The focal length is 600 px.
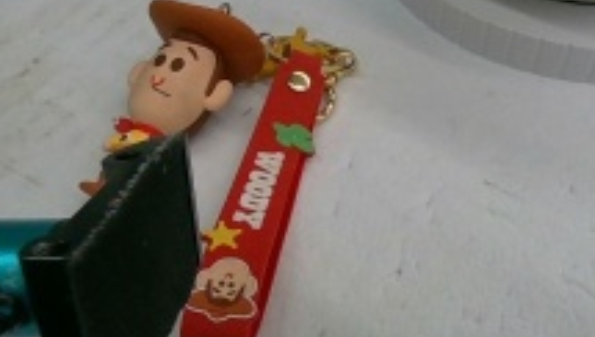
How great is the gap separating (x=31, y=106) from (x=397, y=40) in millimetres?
134

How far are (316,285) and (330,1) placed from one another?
0.14 metres

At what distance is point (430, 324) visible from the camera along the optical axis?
152 mm

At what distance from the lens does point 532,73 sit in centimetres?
21.6

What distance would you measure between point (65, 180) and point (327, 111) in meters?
0.09

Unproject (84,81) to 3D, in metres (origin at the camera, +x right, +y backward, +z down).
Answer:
(-0.075, -0.226, -0.031)

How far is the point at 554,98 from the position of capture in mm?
207

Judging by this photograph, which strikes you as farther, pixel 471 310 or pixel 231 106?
pixel 231 106

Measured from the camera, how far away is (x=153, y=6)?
8.04 inches

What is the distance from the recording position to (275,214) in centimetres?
16.7

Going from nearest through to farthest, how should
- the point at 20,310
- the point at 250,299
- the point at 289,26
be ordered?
the point at 20,310 → the point at 250,299 → the point at 289,26

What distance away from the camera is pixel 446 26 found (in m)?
0.23

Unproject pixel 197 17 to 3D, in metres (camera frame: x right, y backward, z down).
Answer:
(-0.031, -0.199, -0.048)

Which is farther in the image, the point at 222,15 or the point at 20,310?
the point at 222,15

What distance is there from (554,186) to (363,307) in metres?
0.07

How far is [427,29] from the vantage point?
0.779 ft

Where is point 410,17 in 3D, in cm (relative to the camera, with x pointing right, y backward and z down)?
(4.6, -24.3, -6.1)

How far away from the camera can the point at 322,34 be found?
0.781 feet

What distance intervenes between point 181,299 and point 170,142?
0.03 meters

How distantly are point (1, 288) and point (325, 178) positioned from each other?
11.7cm

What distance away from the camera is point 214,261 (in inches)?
6.05

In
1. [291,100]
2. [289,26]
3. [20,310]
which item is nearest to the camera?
[20,310]

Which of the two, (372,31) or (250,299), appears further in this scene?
(372,31)
